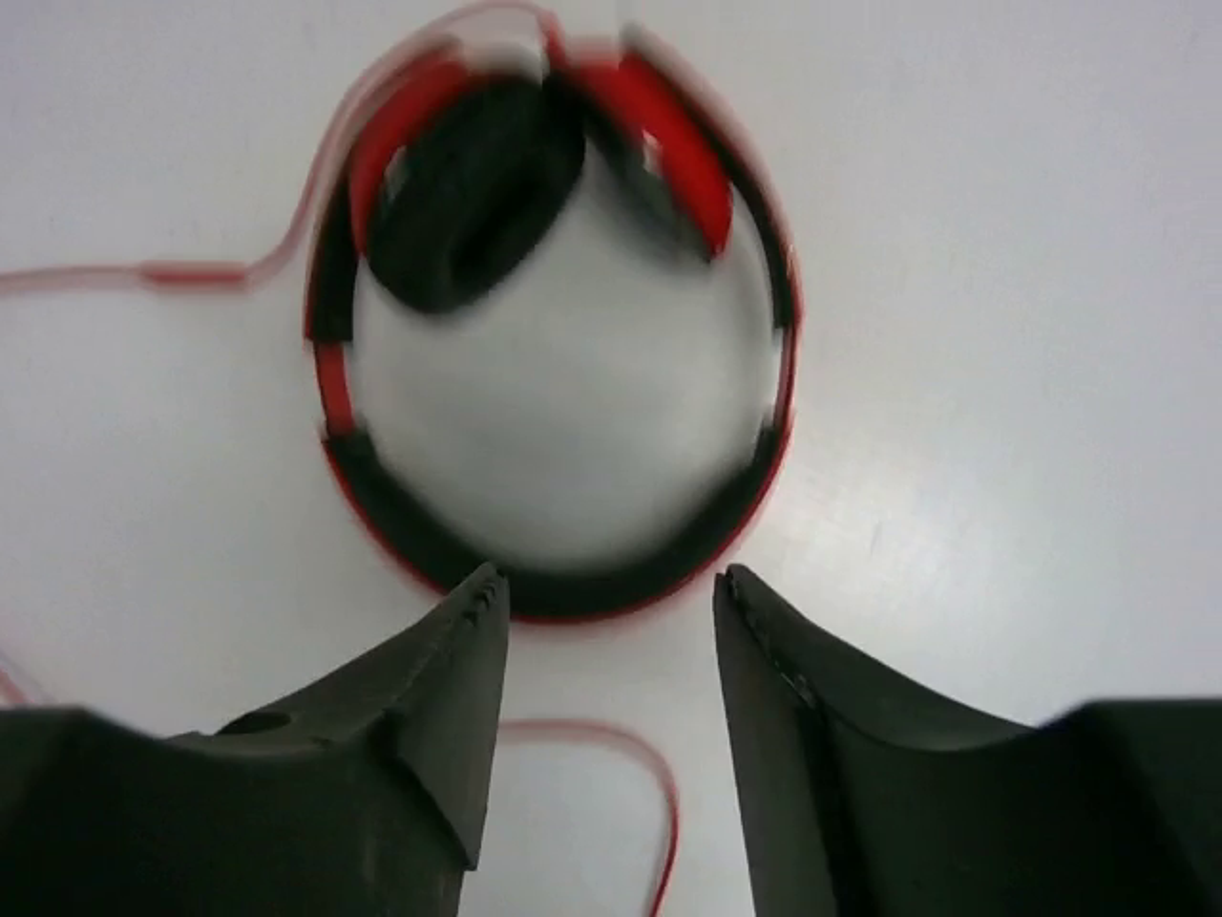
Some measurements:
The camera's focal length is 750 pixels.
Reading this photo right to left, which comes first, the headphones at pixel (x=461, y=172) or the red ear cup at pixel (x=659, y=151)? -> the red ear cup
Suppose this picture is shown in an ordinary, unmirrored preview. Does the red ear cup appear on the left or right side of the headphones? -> right
